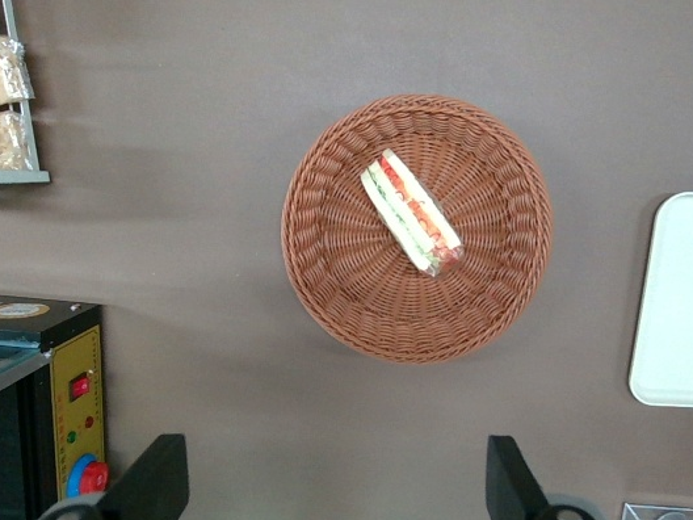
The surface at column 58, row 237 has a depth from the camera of 64.6 cm.
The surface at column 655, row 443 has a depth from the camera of 62.4 cm.
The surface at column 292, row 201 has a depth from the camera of 55.8 cm.
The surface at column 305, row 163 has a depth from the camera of 54.8 cm.
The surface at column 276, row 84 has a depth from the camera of 59.1 cm.
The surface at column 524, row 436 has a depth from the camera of 63.8 cm.
